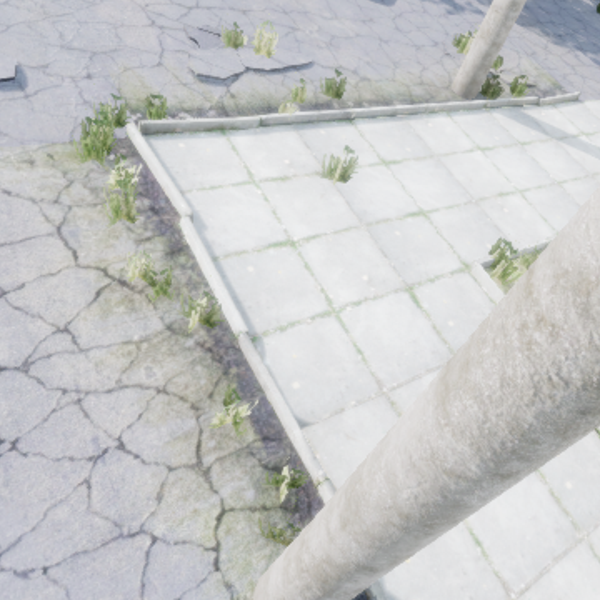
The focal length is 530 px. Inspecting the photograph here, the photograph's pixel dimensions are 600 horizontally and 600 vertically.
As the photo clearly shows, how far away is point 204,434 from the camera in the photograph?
4591mm

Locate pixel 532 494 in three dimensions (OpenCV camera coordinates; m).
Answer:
(2.20, 1.82, 4.85)

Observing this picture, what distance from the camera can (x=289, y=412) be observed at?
4.69 metres

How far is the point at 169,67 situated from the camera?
751cm

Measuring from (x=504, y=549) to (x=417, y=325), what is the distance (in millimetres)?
2288

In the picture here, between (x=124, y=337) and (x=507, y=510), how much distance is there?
374 cm

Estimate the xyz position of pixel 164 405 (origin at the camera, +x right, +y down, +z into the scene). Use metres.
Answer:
(-1.07, 0.85, 4.66)

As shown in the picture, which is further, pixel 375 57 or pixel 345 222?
pixel 375 57

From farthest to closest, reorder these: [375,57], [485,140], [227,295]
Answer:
[375,57]
[485,140]
[227,295]

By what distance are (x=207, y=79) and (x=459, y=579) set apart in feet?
22.2

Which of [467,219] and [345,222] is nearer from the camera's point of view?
[345,222]

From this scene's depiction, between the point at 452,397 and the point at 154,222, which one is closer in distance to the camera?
the point at 452,397

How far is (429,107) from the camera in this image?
841cm

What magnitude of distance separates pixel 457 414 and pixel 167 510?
3324 mm

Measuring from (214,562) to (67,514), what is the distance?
1065 mm

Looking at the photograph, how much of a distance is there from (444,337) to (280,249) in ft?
6.73

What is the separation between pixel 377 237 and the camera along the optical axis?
6.45 metres

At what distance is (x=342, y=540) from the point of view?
226cm

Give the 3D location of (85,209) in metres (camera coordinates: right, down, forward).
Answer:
(-2.10, -0.94, 5.71)

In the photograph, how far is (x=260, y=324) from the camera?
17.5 feet

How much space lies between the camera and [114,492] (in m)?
4.21

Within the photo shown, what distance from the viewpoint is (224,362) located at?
5011 millimetres

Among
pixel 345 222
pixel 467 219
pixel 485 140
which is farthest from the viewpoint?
pixel 485 140
